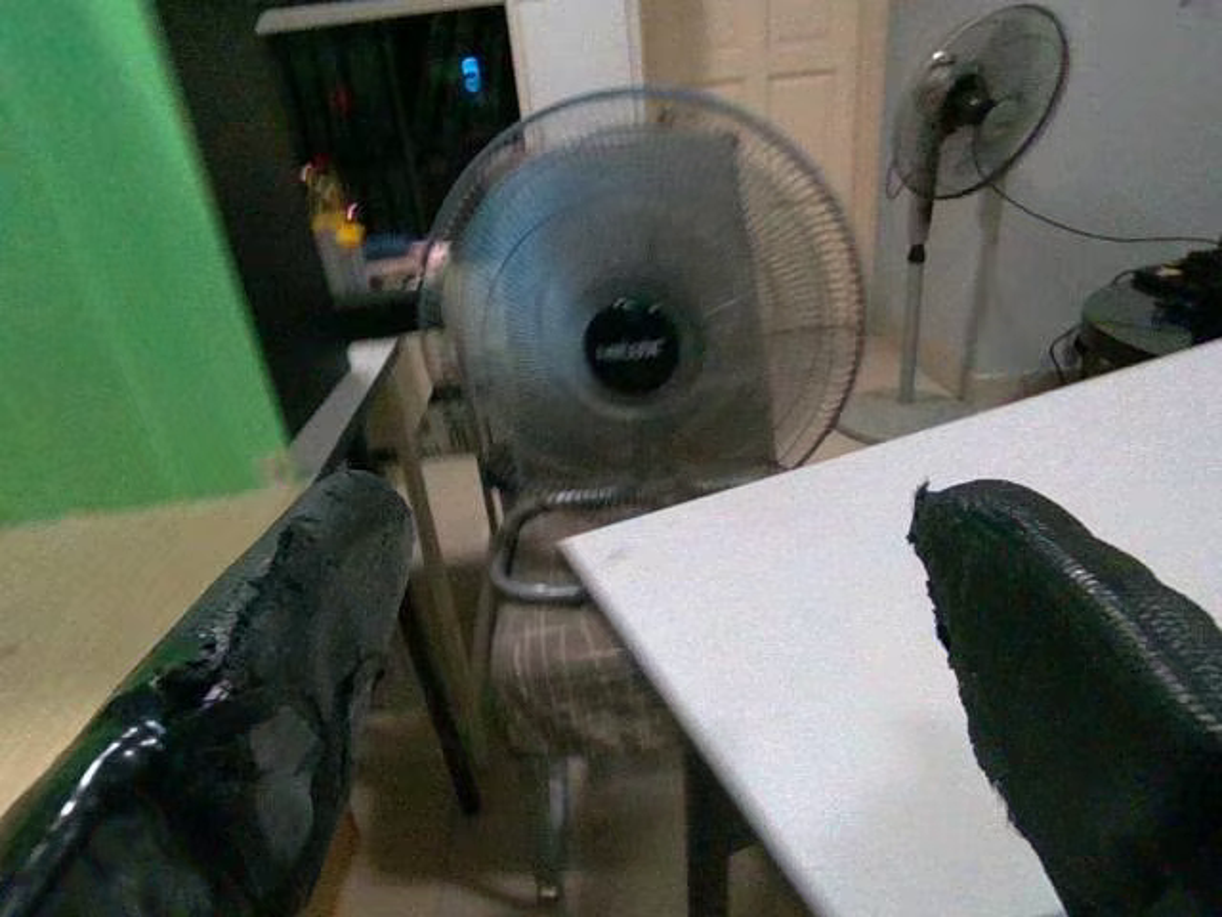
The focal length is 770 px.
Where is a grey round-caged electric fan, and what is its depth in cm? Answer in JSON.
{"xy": [644, 308], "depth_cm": 71.3}
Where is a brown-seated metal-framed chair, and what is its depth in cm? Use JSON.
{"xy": [573, 661], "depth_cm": 75.6}
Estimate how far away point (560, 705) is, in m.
0.762
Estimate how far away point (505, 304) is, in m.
0.742
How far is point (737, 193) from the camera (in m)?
0.702
